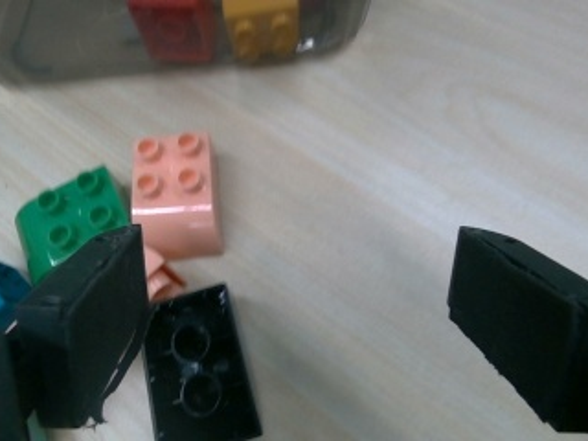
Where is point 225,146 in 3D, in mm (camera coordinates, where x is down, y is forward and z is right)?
(-34, 181, -32)

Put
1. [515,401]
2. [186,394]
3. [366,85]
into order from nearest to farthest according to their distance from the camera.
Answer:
[186,394], [515,401], [366,85]

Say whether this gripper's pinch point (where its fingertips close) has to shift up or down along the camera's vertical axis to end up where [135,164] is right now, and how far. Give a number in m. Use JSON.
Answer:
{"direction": "up", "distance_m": 0.029}

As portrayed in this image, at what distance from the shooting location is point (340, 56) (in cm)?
20.0

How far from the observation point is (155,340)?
128mm

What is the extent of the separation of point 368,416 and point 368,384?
10 mm

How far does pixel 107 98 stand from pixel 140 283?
0.138 meters

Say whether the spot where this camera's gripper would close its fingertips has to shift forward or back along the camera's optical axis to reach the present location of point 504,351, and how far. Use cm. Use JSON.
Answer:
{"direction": "back", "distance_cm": 3.0}

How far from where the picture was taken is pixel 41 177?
0.175 m

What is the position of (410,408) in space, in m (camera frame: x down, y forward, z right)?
(0.065, 0.142, 0.040)

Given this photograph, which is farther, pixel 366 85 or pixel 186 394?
pixel 366 85

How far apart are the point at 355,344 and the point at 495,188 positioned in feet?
0.288

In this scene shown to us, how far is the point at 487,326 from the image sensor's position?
0.286ft

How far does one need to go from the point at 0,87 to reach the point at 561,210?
26.9 centimetres

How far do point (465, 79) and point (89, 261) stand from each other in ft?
0.604

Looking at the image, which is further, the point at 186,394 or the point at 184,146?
the point at 184,146

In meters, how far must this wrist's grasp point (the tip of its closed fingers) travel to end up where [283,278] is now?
0.049

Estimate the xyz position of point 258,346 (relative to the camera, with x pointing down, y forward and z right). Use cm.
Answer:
(4.7, 14.9, -1.4)

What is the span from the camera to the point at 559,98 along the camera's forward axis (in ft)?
0.620

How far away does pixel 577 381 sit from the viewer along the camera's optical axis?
0.068 m

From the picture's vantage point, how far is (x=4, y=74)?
17.8 centimetres

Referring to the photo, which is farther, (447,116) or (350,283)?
(447,116)

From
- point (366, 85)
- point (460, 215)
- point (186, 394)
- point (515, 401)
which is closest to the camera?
point (186, 394)

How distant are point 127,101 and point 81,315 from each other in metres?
0.154

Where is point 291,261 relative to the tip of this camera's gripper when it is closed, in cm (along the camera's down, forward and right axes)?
(1.0, 4.8, -0.1)

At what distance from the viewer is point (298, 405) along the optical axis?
141mm

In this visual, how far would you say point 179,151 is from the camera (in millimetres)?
154
